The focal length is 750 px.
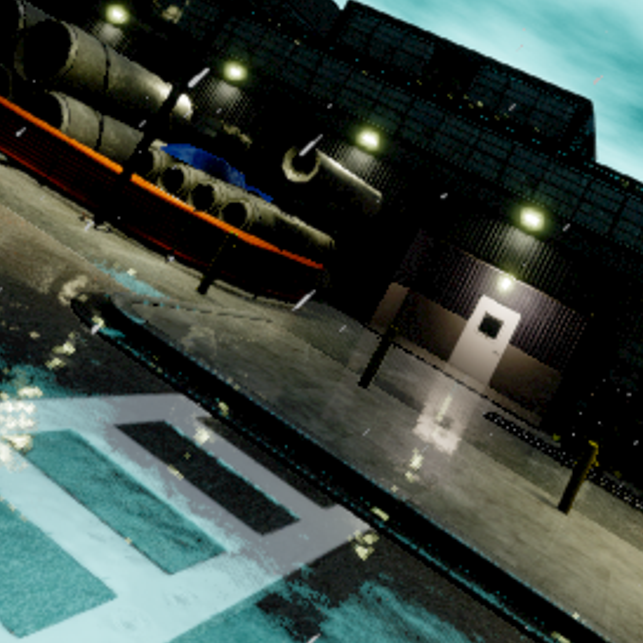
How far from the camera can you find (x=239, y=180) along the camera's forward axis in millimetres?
23784

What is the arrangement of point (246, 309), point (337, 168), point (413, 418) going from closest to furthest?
point (413, 418)
point (246, 309)
point (337, 168)

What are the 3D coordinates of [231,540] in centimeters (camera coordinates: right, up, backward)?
(-67, -174, -715)

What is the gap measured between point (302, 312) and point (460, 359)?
7046 mm

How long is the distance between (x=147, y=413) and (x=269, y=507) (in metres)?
1.76

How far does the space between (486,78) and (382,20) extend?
5022mm

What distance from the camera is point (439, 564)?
870cm

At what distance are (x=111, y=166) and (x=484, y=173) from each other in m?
11.4

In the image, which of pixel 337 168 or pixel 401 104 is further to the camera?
pixel 401 104

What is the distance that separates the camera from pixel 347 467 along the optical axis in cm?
955

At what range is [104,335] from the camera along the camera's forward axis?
34.6ft

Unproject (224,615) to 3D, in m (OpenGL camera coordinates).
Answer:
(-0.60, -1.96, -6.06)

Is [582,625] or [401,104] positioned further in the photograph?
[401,104]

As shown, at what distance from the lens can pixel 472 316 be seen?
2505cm

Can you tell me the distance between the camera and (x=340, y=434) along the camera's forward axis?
10.7m

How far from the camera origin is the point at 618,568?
11.3 m

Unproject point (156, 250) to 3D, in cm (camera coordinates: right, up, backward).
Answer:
(-346, 168, -1726)

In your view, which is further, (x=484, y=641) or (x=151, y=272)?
(x=151, y=272)

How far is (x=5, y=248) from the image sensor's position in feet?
40.6

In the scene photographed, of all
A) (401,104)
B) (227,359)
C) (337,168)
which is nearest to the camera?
(227,359)

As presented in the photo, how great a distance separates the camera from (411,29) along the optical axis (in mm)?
27640

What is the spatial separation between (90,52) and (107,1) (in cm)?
1023

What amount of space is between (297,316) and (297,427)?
9.44m
